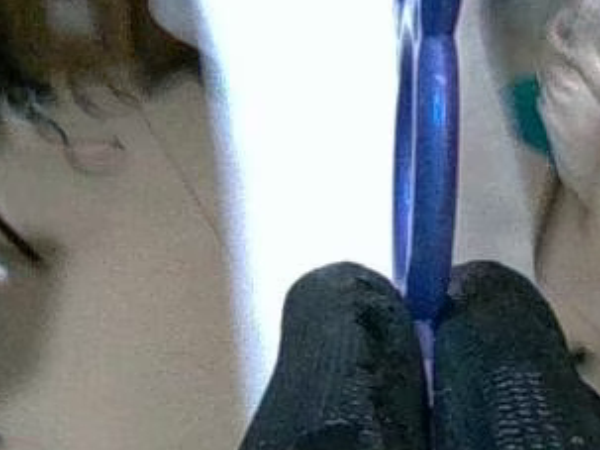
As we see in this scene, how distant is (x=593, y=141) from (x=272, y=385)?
2.565ft

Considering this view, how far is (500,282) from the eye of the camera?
8.8cm

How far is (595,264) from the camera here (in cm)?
84.6

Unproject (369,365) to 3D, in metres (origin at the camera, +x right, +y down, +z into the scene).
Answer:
(0.006, 0.013, 0.072)

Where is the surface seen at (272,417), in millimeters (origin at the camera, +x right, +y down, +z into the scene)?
(-2, 17, 68)

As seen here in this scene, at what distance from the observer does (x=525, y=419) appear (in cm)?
6.4

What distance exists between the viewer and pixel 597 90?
761mm

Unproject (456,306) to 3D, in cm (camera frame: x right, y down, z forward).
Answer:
(1.8, 0.9, 8.7)

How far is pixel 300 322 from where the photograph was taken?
0.266 feet

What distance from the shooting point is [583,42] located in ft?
2.479

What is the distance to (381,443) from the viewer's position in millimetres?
63

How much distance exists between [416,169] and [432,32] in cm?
1.6

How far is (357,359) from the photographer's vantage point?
0.237 feet

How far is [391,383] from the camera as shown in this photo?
0.071 metres
